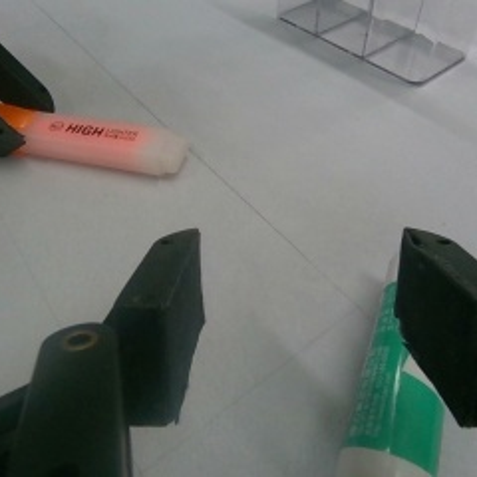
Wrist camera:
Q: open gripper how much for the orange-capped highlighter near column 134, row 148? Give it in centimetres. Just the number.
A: 2.1
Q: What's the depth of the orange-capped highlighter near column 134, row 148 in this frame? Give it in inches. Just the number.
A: 8.1
